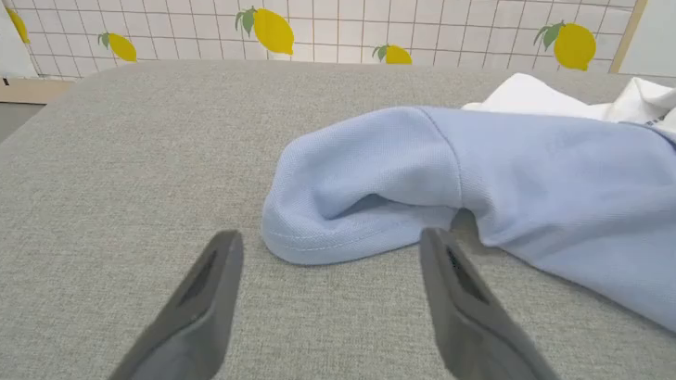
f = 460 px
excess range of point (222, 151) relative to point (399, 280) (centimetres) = 8.5
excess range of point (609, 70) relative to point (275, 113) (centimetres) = 57.0
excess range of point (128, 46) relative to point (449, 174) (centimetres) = 74.0
